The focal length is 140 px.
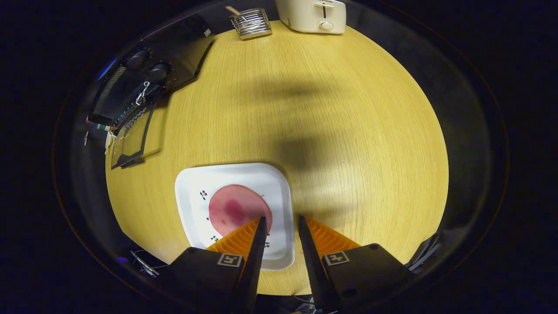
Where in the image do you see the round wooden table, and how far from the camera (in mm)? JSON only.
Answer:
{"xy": [327, 130], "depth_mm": 156}

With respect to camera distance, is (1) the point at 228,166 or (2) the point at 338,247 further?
(1) the point at 228,166

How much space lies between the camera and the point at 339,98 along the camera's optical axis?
0.154m

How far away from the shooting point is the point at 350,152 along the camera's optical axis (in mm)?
153

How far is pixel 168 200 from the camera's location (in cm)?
18.0

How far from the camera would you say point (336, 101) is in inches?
6.07

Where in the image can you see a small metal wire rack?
[252,22]

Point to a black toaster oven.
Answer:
[148, 74]

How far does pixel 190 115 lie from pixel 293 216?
0.220 metres

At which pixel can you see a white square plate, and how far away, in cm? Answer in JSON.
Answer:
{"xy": [192, 200], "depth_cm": 16.7}

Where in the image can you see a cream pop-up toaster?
[314,15]

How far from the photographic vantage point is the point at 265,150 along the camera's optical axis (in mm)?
163

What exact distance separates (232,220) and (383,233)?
8.36 inches

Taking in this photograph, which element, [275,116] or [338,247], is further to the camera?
[275,116]

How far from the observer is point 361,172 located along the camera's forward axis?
151 millimetres

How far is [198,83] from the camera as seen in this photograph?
176mm

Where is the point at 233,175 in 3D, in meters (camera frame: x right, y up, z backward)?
(-0.058, -0.017, -0.161)

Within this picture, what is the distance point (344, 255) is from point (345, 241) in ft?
0.086

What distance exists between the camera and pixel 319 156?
6.17 inches

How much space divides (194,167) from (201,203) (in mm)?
59

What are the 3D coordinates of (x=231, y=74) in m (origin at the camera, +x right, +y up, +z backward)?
(-0.079, 0.157, -0.170)

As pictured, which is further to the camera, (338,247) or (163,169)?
(163,169)
